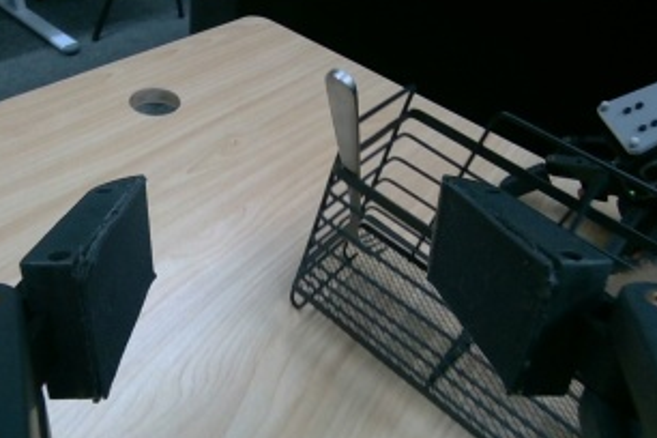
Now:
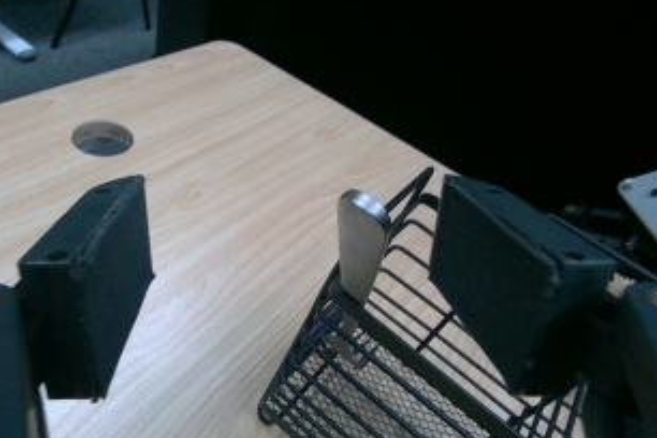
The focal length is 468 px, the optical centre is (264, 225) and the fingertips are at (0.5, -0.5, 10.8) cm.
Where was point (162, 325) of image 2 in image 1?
[212, 239]
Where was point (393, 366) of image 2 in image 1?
[402, 265]
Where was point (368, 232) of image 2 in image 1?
[345, 98]
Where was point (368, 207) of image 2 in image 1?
[343, 77]
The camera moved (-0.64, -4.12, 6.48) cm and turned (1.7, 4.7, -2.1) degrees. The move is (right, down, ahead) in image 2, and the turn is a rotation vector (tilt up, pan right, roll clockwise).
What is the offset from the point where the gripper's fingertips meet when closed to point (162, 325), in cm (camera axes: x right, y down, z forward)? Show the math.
In image 1: (212, 239)
Lens distortion: small
With the camera's turn undone = (212, 239) rotated by (-1.7, -4.7, 2.1) degrees = (172, 251)
Disparity in y = 251 - 325 = -74 px
Pixels from centre = 251 - 225 = 26 px
Depth = (focal length × move down - pixels from centre × move ahead) / disparity = (468 × (-4.12) - 26 × 6.48) / (-74) = (-1928.16 - 168.48) / (-74) = -2096.64 / (-74) = 28.3 cm
Right of the camera = (x - centre x) × depth / focal length = (162 - 264) × 28.3 / 468 = -6.2 cm
Down from the camera = (y - centre y) × depth / focal length = (325 - 225) × 28.3 / 468 = 6.0 cm
Offset = (right, down, depth) - fingertips = (-6.2, 6.0, 28.3) - (0.5, -0.5, 10.8) = (-6.7, 6.5, 17.5) cm
Would closing now pinch that exact spot? no
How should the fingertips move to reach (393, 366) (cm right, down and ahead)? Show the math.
In image 1: (402, 265)
Lens distortion: small
With the camera's turn undone = (402, 265) rotated by (-1.7, -4.7, 2.1) degrees = (360, 282)
Disparity in y = 282 - 366 = -84 px
Pixels from centre = 282 - 225 = 57 px
Depth = (focal length × move down - pixels from centre × move ahead) / disparity = (468 × (-4.12) - 57 × 6.48) / (-84) = (-1928.16 - 369.36) / (-84) = -2297.52 / (-84) = 27.4 cm
Right of the camera = (x - centre x) × depth / focal length = (393 - 264) × 27.4 / 468 = 7.6 cm
Down from the camera = (y - centre y) × depth / focal length = (366 - 225) × 27.4 / 468 = 8.3 cm
Offset = (right, down, depth) - fingertips = (7.6, 8.3, 27.4) - (0.5, -0.5, 10.8) = (7.1, 8.8, 16.6) cm
Would closing now pinch that exact spot? no
